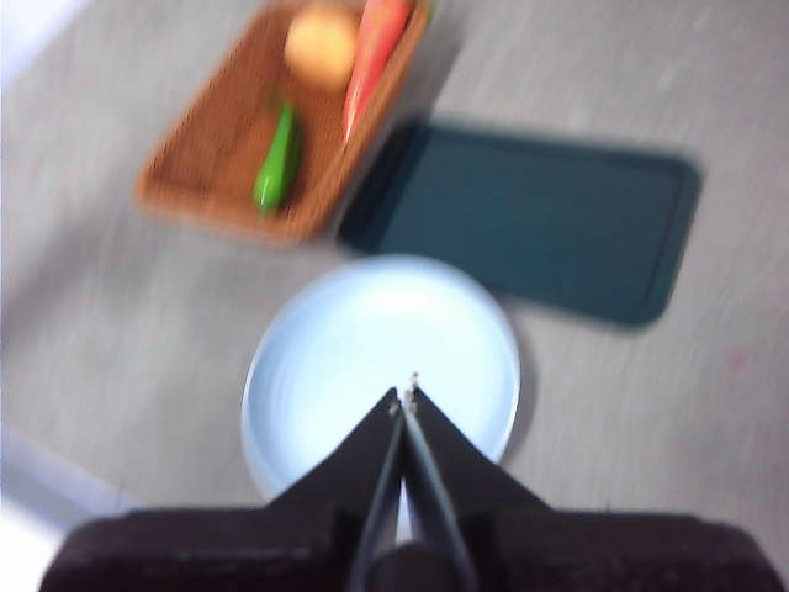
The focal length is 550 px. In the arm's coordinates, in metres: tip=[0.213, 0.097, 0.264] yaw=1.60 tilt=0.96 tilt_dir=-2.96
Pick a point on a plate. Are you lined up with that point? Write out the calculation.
Plate: at (371, 347)
Going straight down, the gripper lands at: (484, 556)
Gap right in the picture: about -0.076 m
Gap up in the picture: about 0.148 m
Picture right, in the arm's axes = (cos(yaw), sin(yaw)) = (cos(1.60), sin(1.60)) = (-0.029, 1.000)
Picture up, in the arm's axes = (-sin(yaw), cos(yaw)) = (-1.000, -0.029)
Move = gap right * picture right + gap up * picture up = -0.076 * (-0.029, 1.000) + 0.148 * (-1.000, -0.029) = (-0.146, -0.080) m
Target = tip + move = (0.213, 0.097) + (-0.146, -0.080) = (0.067, 0.017) m
Distance to move = sqrt((-0.146)^2 + (-0.080)^2) = 0.166 m
Lined up (within 0.02 m)? 0.166 >= 0.02, so no
